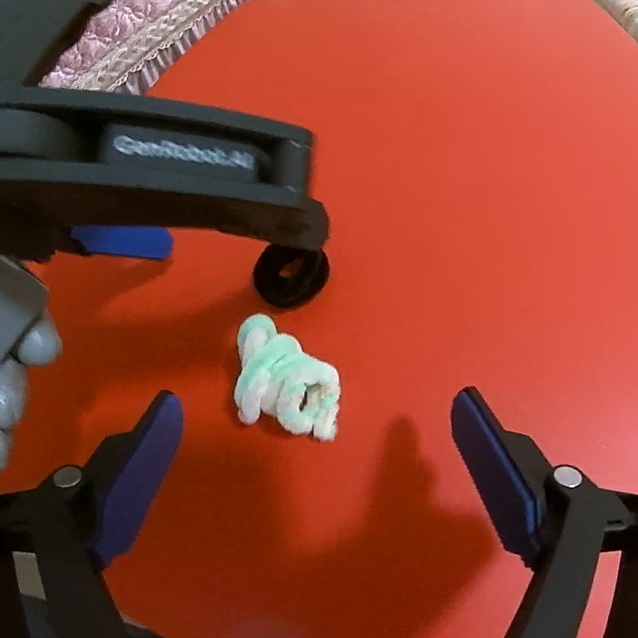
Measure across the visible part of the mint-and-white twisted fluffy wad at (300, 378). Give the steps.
Physical size ≈ 3.6 cm
Endpoints: (239, 372), (339, 382)
Size in the image = sqrt((339 - 239)^2 + (382 - 372)^2) = 100 px
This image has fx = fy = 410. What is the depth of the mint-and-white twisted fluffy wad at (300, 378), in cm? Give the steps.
Depth = focal length * physical size / size in the image = 410 * 3.6 / 100 = 14.8 cm
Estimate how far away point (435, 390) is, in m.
0.15
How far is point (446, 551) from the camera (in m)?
0.12
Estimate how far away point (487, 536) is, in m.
0.11
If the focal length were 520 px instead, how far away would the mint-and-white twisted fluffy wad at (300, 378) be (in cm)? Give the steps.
Depth = focal length * physical size / size in the image = 520 * 3.6 / 100 = 18.7 cm
